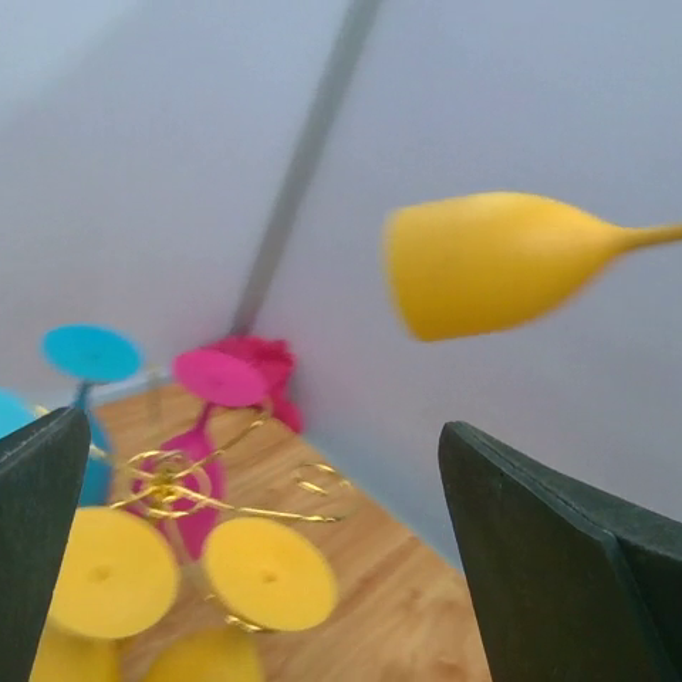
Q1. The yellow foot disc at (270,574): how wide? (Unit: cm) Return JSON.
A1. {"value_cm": 7.5}

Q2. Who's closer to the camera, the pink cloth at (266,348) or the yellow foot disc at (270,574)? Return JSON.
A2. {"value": "yellow foot disc"}

